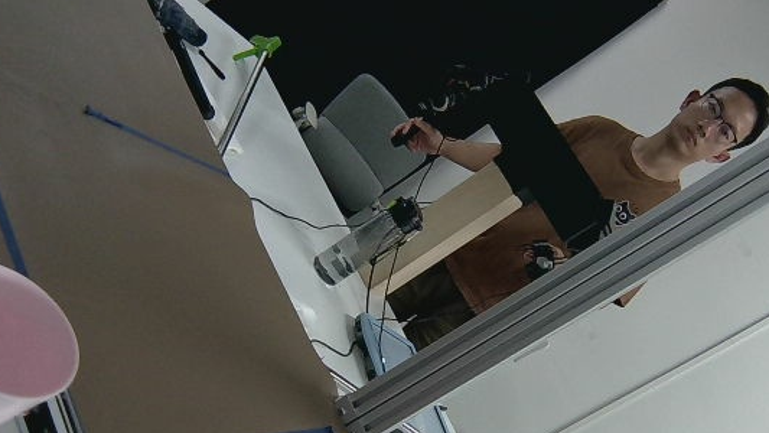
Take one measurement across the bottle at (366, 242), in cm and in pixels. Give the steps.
True size ≈ 24.0 cm
Edge pixels: (320, 275), (419, 207)
Size in the image = √((419 - 320)² + (275 - 207)²) = 120 px
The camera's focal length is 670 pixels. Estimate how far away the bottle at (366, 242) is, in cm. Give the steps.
Distance from the camera = focal length · true size / size in the image = 670 · 24.0 / 120 = 134.0 cm
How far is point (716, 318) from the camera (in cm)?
251.1
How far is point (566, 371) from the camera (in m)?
2.67
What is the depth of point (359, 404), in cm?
80.6
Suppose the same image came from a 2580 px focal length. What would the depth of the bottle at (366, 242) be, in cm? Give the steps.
Distance from the camera = focal length · true size / size in the image = 2580 · 24.0 / 120 = 516.0 cm
